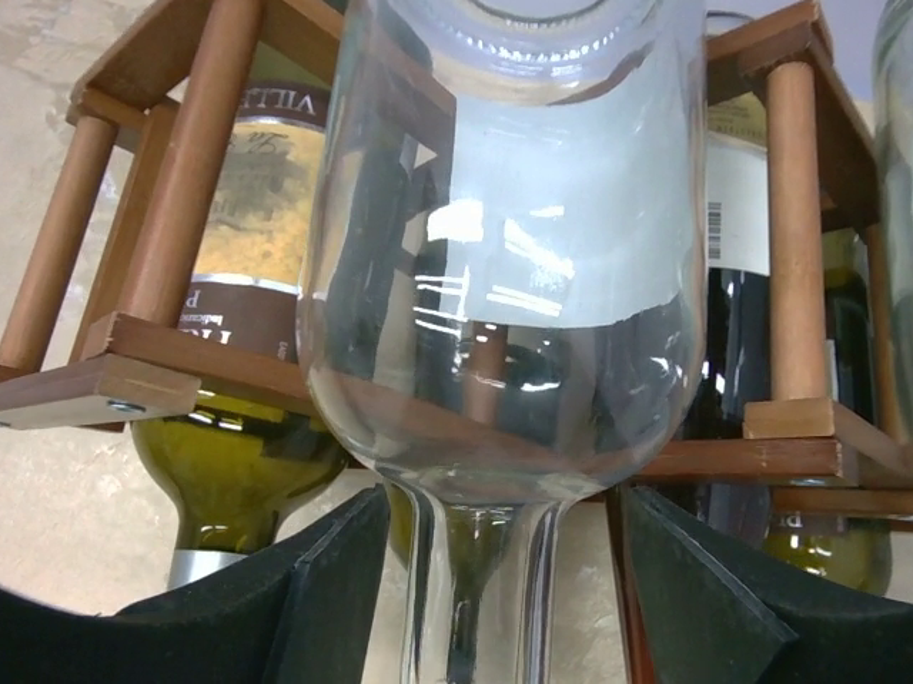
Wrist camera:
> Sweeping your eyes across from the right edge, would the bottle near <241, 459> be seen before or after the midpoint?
After
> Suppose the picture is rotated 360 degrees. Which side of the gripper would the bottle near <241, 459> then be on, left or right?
Left
